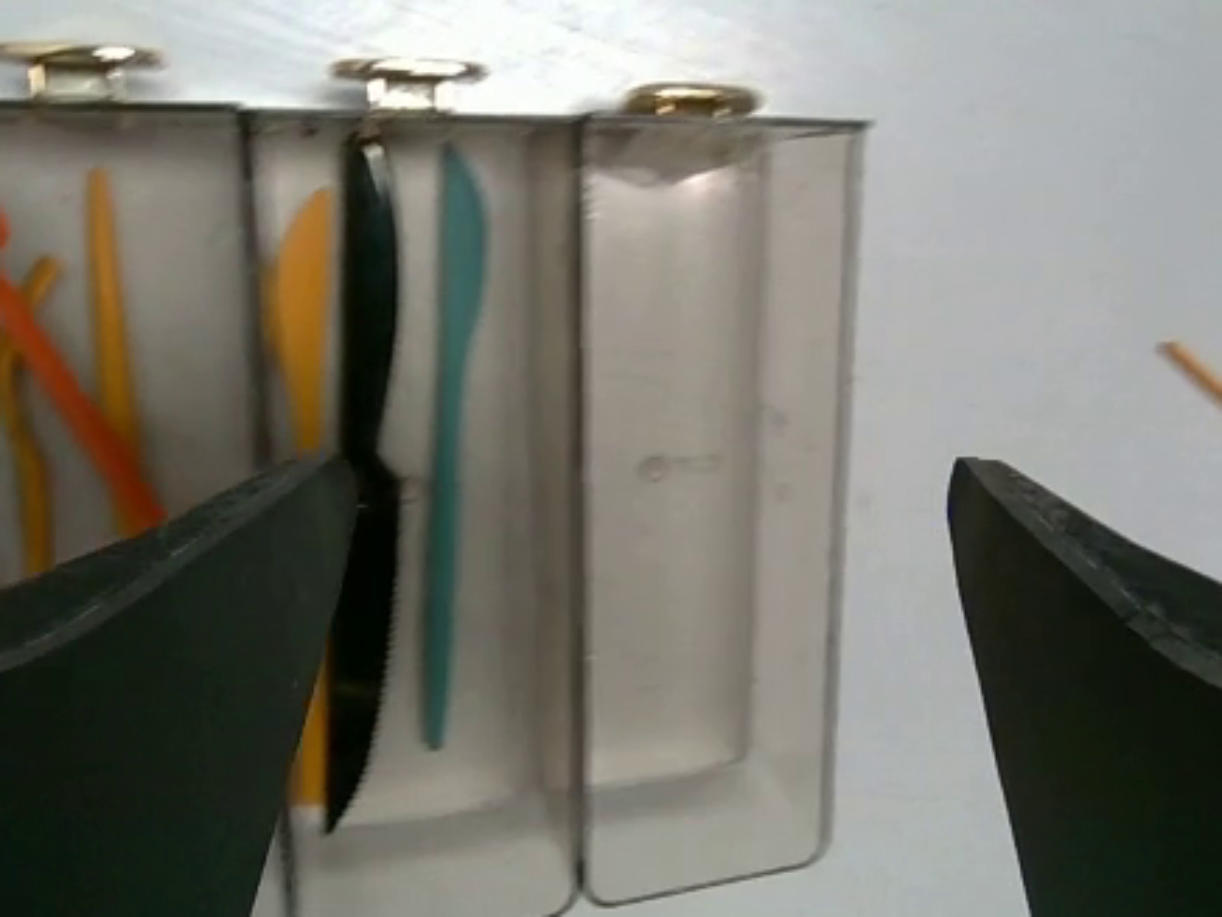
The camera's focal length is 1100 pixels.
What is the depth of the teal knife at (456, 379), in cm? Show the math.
Real span ≈ 18.5 cm
Opposite edges: (443, 742), (465, 162)
Span in the image = √((465 - 443)² + (742 - 162)²) = 580 px
Depth = focal length · real span / span in the image = 1100 · 18.5 / 580 = 35.1 cm
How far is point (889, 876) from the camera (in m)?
0.425
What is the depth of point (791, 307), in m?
0.371
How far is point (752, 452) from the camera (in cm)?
37.6
